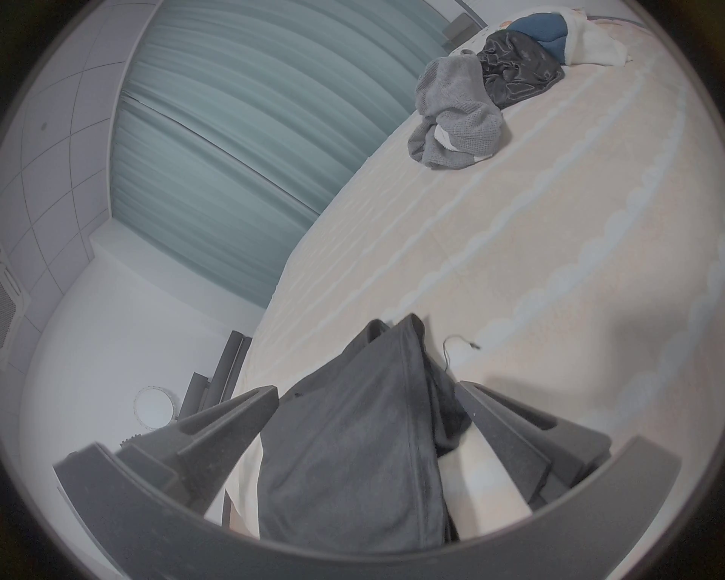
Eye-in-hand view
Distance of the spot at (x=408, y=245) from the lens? ~23.0 cm.
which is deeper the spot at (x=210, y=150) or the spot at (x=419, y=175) The spot at (x=210, y=150).
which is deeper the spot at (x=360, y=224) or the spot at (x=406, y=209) The spot at (x=360, y=224).
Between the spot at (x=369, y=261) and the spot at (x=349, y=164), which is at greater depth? The spot at (x=349, y=164).
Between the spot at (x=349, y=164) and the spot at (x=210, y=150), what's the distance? ~109.9 cm.
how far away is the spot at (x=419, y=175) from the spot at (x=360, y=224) ~16.6 cm.
